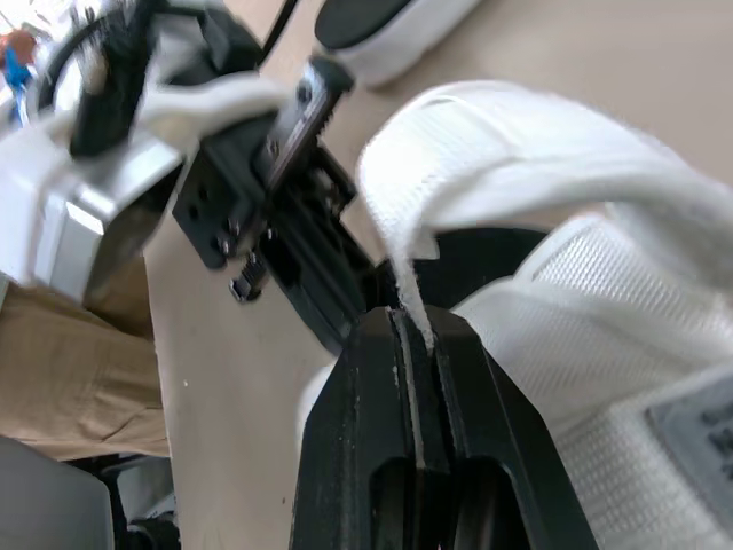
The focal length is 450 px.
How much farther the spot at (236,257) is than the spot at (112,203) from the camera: 0.045 metres.
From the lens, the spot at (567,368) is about 0.095 metres away.
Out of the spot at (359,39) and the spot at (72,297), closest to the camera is the spot at (72,297).
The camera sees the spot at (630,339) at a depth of 0.095 metres.
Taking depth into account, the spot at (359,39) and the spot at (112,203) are 0.156 metres apart.
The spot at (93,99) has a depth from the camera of 0.101 metres.
